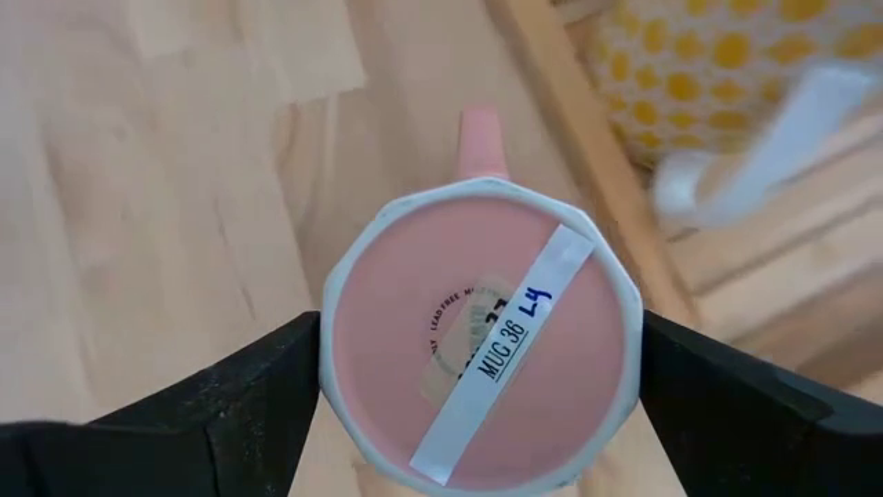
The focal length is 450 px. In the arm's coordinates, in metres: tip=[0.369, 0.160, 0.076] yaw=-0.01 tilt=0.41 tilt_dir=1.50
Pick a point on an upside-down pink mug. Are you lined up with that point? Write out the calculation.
Upside-down pink mug: at (475, 351)
Going straight down, the gripper lands at: (482, 328)
Offset right in the picture ≈ -0.004 m
Offset up in the picture ≈ -0.004 m
Picture right, in the arm's axes = (cos(yaw), sin(yaw)) = (cos(-0.01), sin(-0.01)) = (1.000, -0.010)
Picture up, in the arm's axes = (-sin(yaw), cos(yaw)) = (0.010, 1.000)
Move = offset right · picture right + offset up · picture up = -0.004 · (1.000, -0.010) + (-0.004) · (0.010, 1.000) = (-0.004, -0.004) m
New position = tip + move = (0.369, 0.160) + (-0.004, -0.004) = (0.365, 0.156) m
Length of the move = √((-0.004)² + (-0.004)²) = 0.006 m
Lined up (within 0.02 m)? 0.006 < 0.02, so yes
